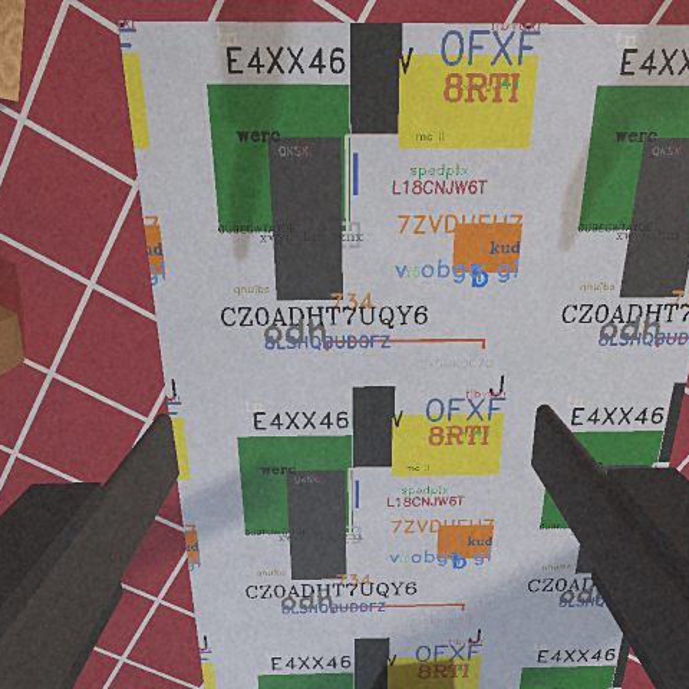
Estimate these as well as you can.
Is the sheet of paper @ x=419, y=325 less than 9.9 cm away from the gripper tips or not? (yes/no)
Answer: Yes.
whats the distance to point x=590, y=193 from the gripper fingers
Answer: 12.2 cm.
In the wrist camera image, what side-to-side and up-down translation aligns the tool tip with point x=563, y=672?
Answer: Right 10.4 cm, down 16.1 cm.
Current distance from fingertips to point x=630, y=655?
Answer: 21.1 cm.
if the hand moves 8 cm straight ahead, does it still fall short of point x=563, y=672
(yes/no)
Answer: No.
